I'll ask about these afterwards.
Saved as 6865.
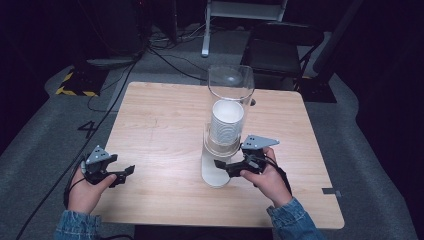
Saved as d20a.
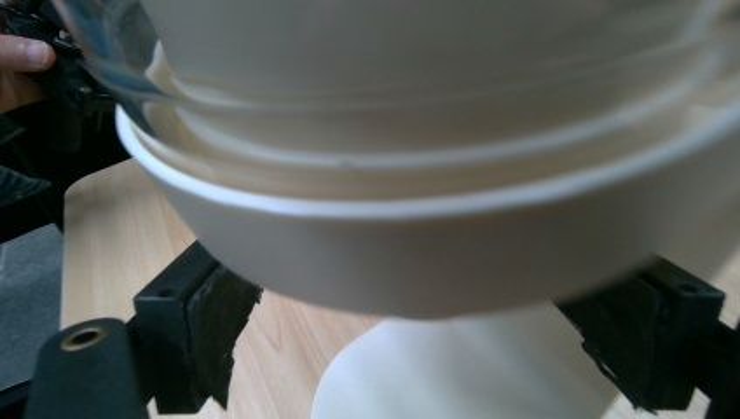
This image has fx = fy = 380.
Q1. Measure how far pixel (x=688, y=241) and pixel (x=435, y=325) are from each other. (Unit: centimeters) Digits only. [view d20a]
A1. 18.0

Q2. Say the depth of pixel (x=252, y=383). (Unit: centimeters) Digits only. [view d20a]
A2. 21.5

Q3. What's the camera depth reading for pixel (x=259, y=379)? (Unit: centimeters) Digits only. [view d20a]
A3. 21.7

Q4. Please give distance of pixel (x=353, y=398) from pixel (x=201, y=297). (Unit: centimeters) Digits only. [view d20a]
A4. 14.9

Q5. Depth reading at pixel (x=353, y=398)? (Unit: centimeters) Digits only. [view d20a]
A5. 19.1

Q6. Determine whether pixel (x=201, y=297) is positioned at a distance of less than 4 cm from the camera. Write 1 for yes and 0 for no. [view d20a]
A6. 0

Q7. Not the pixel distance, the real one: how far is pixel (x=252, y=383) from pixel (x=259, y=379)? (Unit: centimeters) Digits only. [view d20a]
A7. 0.4

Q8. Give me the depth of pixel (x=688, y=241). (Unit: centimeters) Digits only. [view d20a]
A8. 24.6

